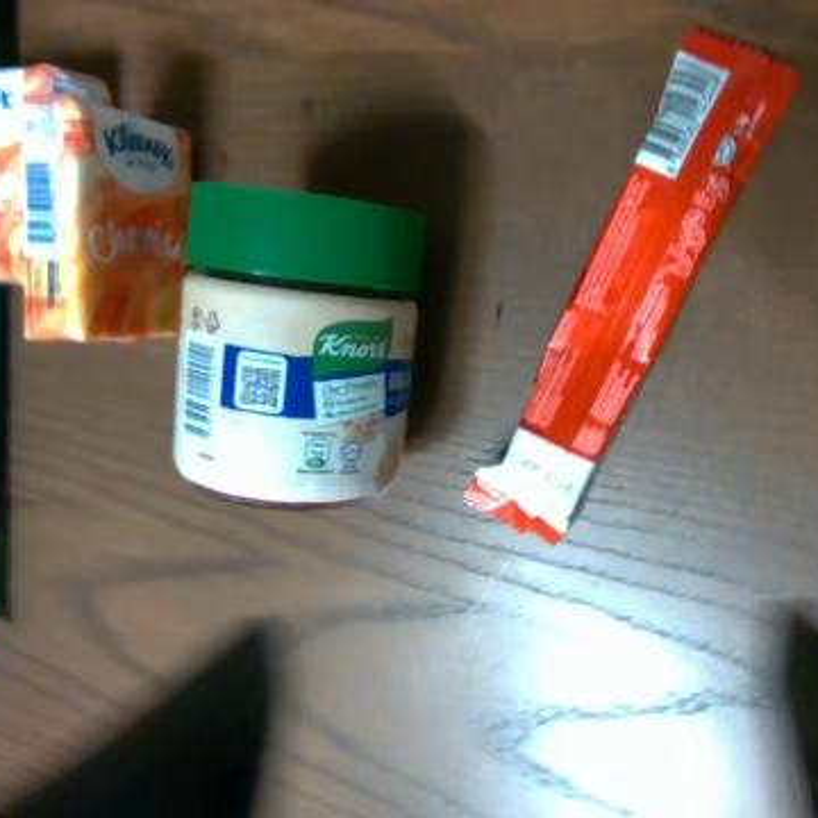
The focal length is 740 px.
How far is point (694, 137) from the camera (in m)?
0.201
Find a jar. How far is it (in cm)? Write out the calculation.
Location: (298, 321)
Edge pixels: (280, 505), (310, 193)
Span in the image = √((310 - 280)² + (505 - 193)²) = 313 px
Actual span ≈ 8.1 cm
Distance = focal length · actual span / span in the image = 740 · 8.1 / 313 = 19.2 cm
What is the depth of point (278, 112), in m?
0.252
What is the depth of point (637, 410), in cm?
22.4
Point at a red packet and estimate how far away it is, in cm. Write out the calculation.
Location: (732, 87)
Edge pixels: (509, 524), (748, 46)
Span in the image = √((748 - 509)² + (524 - 46)²) = 534 px
Actual span ≈ 15.2 cm
Distance = focal length · actual span / span in the image = 740 · 15.2 / 534 = 21.1 cm
